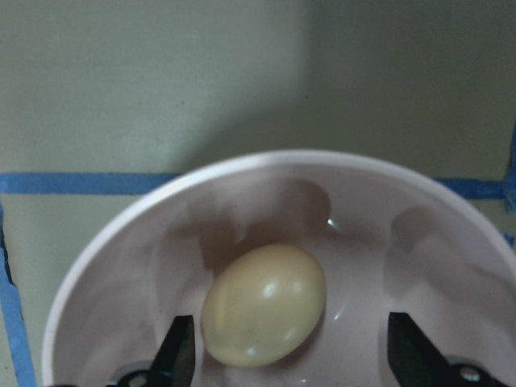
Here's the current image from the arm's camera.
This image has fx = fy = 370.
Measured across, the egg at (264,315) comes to 56 mm.
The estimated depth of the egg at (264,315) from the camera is 141 mm.
